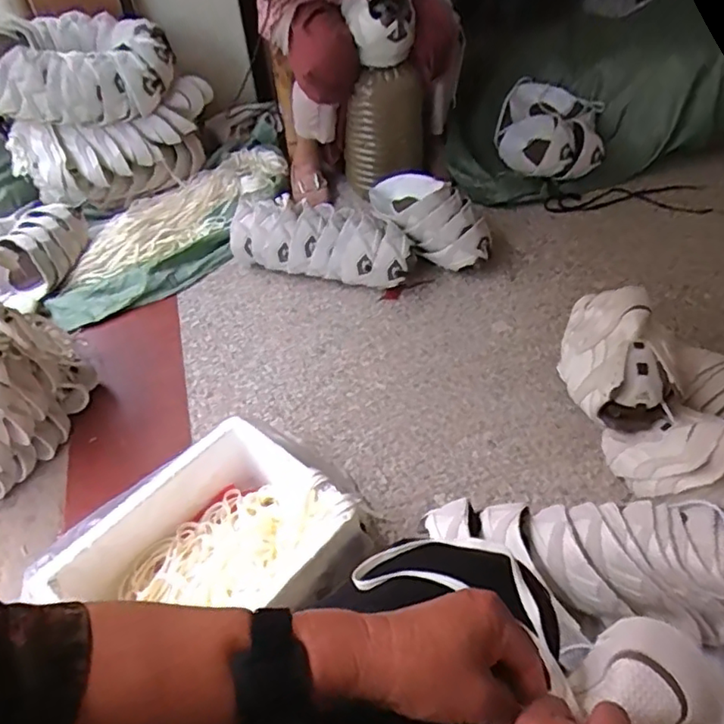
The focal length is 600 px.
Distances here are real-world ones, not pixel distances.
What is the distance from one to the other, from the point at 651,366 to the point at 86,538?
81.2cm

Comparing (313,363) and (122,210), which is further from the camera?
(122,210)

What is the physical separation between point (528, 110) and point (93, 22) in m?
1.102

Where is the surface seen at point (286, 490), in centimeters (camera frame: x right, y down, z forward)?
(-11.3, 19.3, 90.6)

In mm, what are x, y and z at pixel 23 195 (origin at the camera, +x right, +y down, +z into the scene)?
(-912, -451, 1626)

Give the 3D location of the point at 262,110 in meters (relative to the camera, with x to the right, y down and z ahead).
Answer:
(-0.274, -0.693, 1.658)

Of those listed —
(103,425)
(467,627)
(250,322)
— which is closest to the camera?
(467,627)

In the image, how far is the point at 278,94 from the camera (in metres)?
1.604

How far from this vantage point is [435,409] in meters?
1.084

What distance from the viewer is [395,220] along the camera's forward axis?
1257 mm

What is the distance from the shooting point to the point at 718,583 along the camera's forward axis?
2.316 ft

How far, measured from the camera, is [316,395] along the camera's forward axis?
1123mm

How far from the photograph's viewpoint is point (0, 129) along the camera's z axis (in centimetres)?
158.0

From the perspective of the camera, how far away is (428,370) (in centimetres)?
114.4

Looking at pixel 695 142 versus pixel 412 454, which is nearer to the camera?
pixel 412 454

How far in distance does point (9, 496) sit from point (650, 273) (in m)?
1.315

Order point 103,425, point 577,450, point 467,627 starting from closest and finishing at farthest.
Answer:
point 467,627, point 577,450, point 103,425

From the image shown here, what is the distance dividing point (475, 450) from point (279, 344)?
17.63 inches

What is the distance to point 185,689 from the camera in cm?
28.6

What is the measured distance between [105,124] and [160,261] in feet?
1.119

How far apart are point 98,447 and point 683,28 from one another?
160.1 cm

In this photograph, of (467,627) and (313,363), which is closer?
(467,627)

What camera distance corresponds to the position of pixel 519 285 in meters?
1.282
